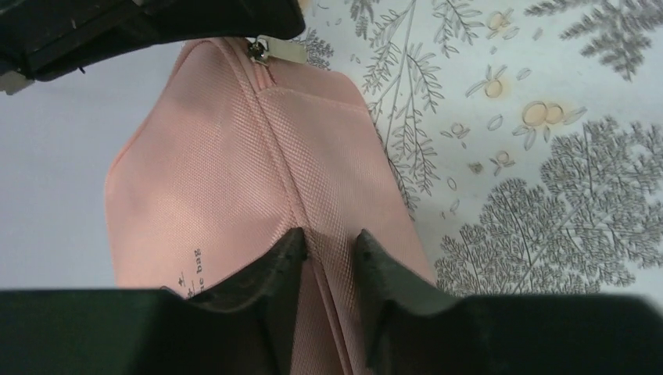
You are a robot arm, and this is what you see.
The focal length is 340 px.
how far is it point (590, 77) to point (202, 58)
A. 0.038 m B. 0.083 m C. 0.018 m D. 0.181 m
D
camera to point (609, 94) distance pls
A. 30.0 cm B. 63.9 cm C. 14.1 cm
C
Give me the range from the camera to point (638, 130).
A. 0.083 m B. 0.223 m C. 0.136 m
C
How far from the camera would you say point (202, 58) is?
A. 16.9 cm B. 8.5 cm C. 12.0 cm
A
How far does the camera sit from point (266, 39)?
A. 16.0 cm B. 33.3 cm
A
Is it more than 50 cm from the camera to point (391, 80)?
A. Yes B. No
B
